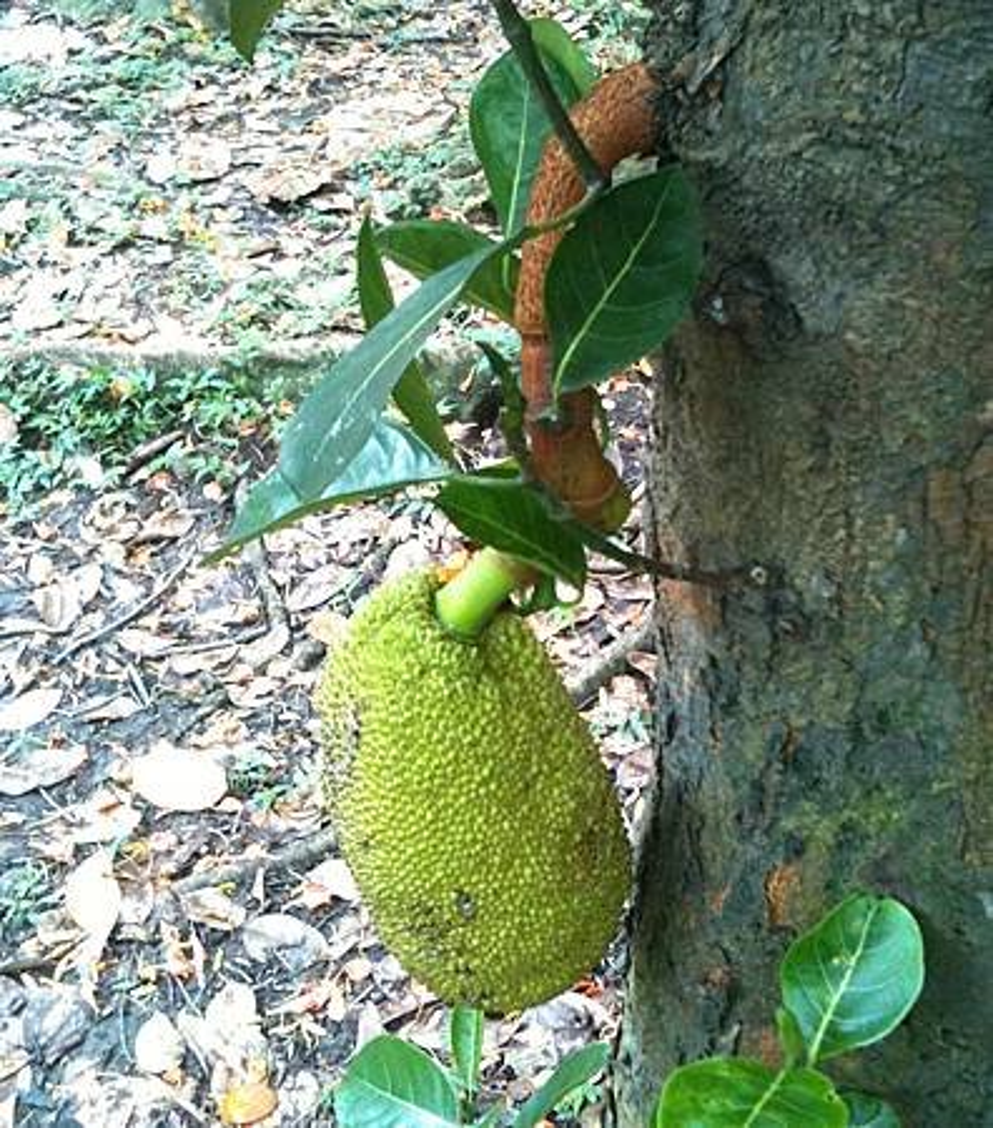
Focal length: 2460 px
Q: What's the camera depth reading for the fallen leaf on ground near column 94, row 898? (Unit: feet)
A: 8.0 feet
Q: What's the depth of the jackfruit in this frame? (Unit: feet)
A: 4.6 feet
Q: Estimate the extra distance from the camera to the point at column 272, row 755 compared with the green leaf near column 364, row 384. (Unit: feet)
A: 5.1 feet
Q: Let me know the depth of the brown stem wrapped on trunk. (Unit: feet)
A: 4.0 feet
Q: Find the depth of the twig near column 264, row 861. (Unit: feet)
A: 8.1 feet
